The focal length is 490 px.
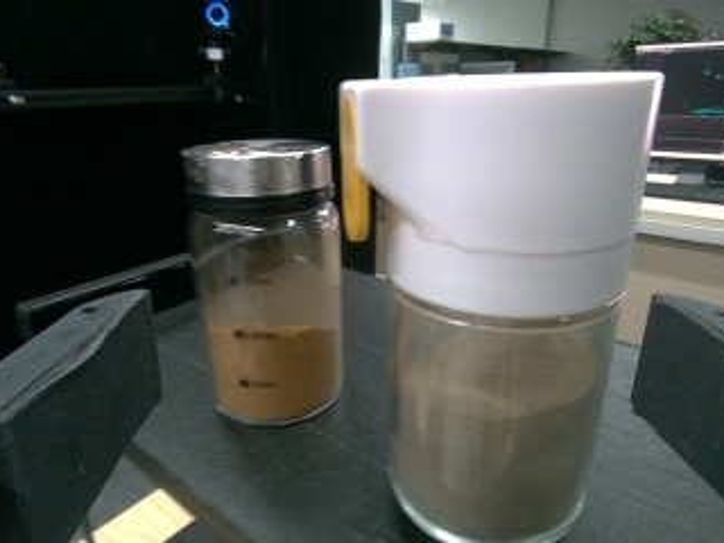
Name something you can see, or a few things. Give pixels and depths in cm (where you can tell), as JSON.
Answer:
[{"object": "white lid", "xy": [503, 281]}, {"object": "metal lid", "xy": [261, 170], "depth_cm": 19.3}]

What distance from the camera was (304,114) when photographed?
4.907 feet

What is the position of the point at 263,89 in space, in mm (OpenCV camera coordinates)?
(-281, -520, 1393)

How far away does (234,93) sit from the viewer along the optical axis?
1372mm

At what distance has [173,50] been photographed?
1.288m

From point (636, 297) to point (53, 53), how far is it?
1.697 m

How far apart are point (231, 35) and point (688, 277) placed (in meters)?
1.436

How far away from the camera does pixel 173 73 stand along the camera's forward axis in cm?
130.5

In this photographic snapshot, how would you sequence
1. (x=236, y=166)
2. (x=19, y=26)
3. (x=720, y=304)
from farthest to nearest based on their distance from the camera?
1. (x=720, y=304)
2. (x=19, y=26)
3. (x=236, y=166)

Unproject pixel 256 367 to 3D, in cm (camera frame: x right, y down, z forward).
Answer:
(-4.6, 4.2, 21.4)

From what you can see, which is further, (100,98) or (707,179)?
(707,179)

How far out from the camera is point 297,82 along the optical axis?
147.1 cm

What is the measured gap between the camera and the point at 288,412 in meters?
0.223

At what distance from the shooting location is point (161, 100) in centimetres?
126.6

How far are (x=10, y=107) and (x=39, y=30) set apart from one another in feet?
0.620

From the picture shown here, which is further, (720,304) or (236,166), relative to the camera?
(720,304)

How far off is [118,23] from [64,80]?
7.67 inches

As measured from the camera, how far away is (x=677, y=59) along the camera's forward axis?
1694 millimetres
